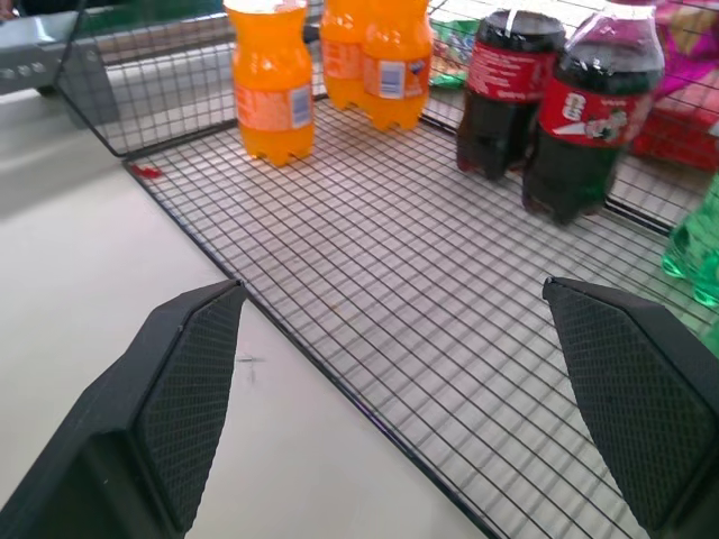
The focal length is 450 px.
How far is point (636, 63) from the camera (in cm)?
24.7
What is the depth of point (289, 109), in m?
0.341
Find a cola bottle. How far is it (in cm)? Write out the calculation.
Location: (595, 109)
Edge pixels: (546, 90), (641, 124)
Size in the image = sqrt((641 - 546)**2 + (124 - 90)**2) = 101 px
Physical size ~ 6.1 cm
Depth = focal length * physical size / size in the image = 450 * 6.1 / 101 = 27.2 cm
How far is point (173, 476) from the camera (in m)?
0.064
